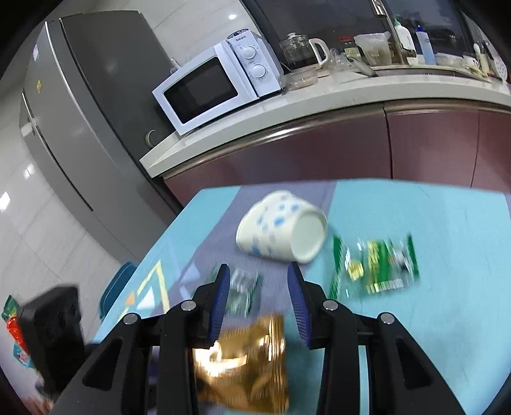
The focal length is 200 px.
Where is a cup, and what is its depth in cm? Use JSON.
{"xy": [280, 230], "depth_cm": 17.4}
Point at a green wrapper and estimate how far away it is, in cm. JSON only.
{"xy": [376, 265], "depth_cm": 13.7}
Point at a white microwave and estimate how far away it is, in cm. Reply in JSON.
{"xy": [217, 85], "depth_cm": 54.2}
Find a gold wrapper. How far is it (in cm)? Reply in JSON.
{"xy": [246, 361], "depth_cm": 11.4}
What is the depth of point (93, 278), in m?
1.01
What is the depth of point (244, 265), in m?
0.22
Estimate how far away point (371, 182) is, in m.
0.21
